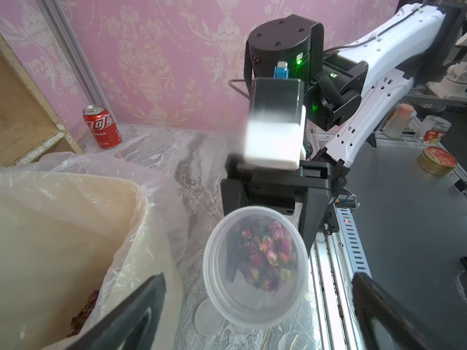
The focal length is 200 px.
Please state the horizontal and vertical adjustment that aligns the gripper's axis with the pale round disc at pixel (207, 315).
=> In gripper coordinates, pointing the fingers straight at the pale round disc at pixel (207, 315) calls for a shift of 94 mm left and 298 mm down.
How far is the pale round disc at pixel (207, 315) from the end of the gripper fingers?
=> About 346 mm from the pale round disc at pixel (207, 315).
